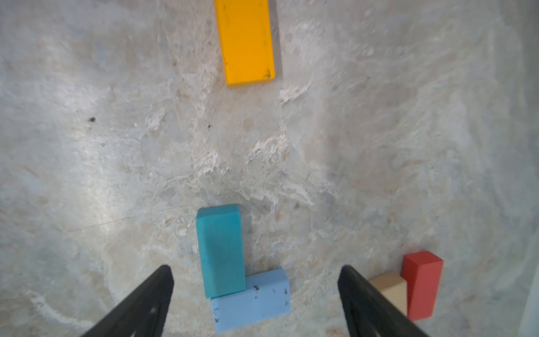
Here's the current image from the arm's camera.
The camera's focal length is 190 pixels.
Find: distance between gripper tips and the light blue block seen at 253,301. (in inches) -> 2 in
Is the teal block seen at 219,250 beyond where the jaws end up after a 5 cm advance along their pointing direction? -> no
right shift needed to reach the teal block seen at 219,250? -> no
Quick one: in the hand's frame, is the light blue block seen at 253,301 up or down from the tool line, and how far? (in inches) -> down by 2 in
